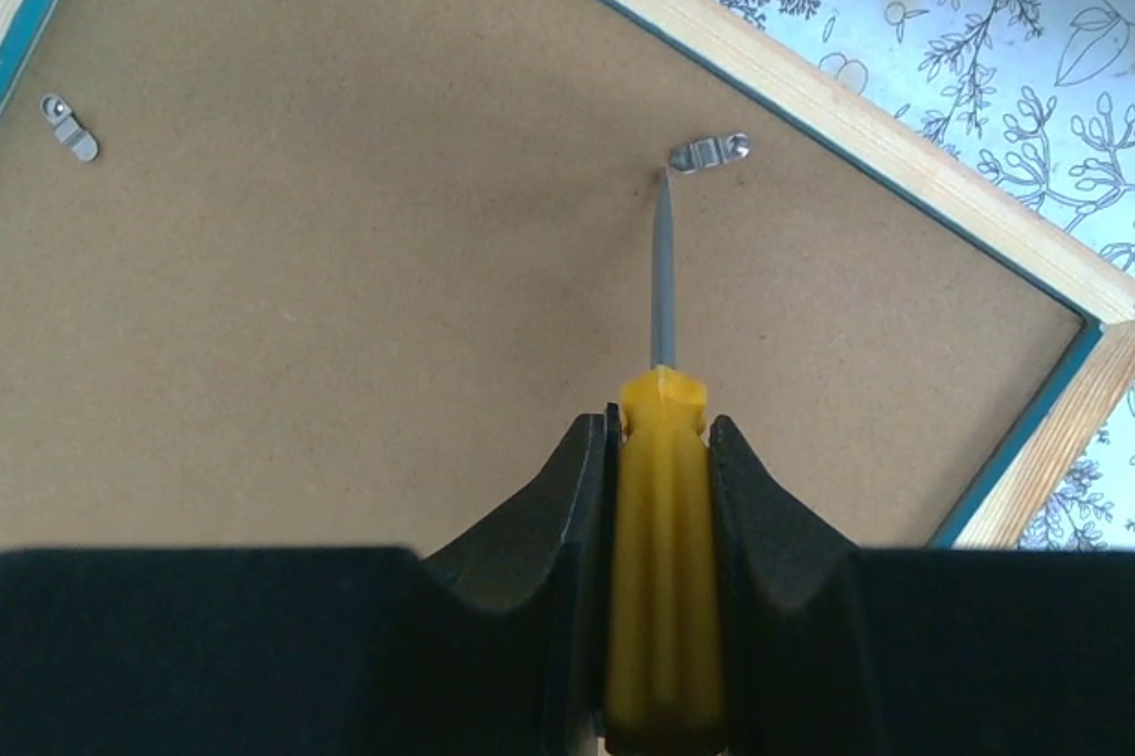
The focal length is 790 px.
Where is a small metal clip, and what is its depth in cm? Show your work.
Pixel: (72, 135)
Edges: (44, 96), (92, 159)
Size in the image = √((92 - 44)² + (159 - 96)²) = 79 px
Real size ≈ 2.5 cm
Distance from the camera = focal length · real size / size in the image = 790 · 2.5 / 79 = 25.0 cm
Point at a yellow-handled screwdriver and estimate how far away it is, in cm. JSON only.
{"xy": [663, 622], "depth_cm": 9.2}
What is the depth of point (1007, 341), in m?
0.239
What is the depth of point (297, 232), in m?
0.244
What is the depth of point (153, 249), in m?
0.246
